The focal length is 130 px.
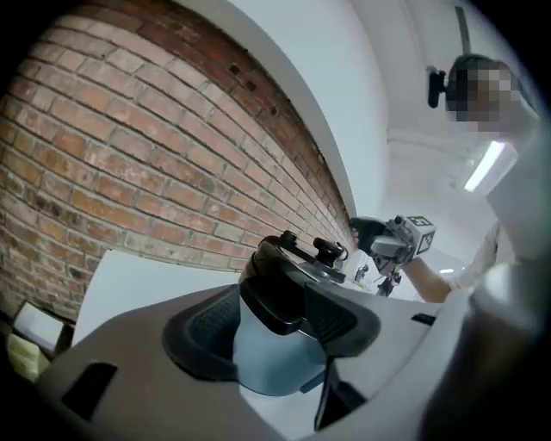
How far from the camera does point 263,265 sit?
0.554ft

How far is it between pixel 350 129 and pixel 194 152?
0.66m

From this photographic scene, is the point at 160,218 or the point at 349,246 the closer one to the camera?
the point at 160,218

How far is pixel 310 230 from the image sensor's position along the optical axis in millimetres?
846

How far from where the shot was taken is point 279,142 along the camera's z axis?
455mm

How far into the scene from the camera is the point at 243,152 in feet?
1.26

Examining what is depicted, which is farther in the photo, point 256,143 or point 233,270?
point 233,270

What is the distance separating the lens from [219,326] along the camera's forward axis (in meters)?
0.07

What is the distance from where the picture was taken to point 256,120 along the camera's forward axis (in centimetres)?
36.8

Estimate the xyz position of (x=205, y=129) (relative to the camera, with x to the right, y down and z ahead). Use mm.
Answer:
(-183, -243, 290)

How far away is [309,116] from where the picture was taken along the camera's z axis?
0.41 metres

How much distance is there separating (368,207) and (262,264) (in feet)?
4.57

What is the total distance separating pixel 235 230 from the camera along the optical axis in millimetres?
458

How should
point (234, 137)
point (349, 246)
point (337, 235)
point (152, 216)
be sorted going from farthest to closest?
point (349, 246) → point (337, 235) → point (234, 137) → point (152, 216)

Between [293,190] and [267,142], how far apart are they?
24.7 cm

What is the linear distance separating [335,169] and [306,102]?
400 mm

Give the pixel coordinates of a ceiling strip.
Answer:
(485, 166)

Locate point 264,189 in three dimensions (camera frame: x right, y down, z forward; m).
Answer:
(-0.031, -0.113, 0.485)
